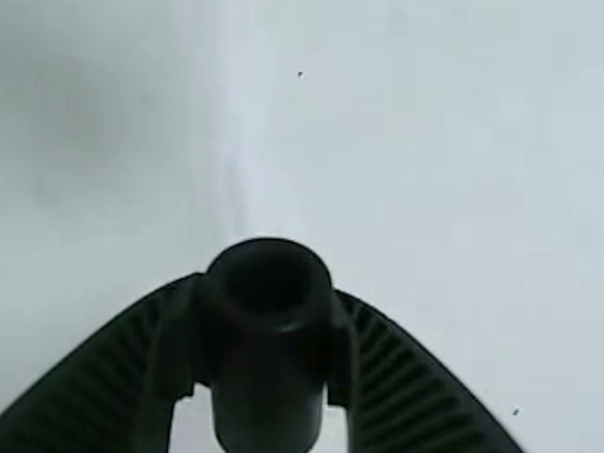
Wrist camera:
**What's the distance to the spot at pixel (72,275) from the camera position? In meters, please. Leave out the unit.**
0.20

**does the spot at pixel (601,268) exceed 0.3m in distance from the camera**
No.

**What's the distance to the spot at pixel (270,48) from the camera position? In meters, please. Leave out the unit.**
0.18

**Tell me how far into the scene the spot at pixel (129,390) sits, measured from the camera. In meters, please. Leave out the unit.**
0.11

